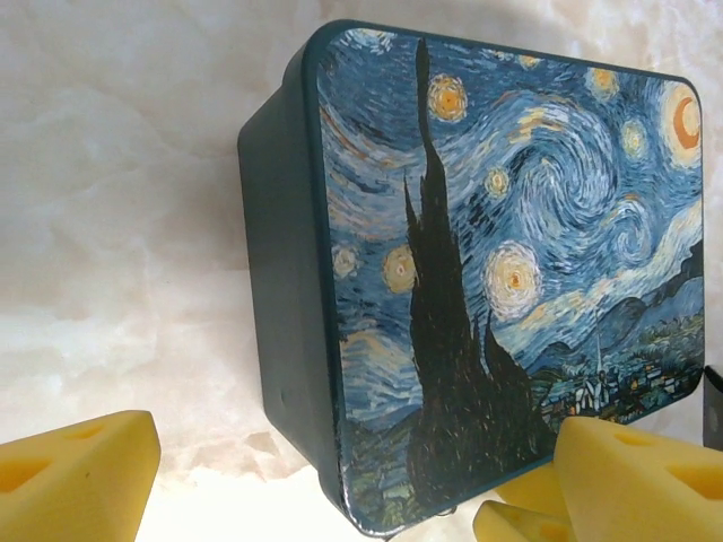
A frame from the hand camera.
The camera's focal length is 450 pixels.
the dark teal box near (476,213) sideways distance from gripper	Right by 3.3 cm.
gripper-frame vertical shift to the dark teal box near (476,213)	Up by 3.3 cm.
TCP to the dark teal box near (476,213) along tool axis	4.9 cm.
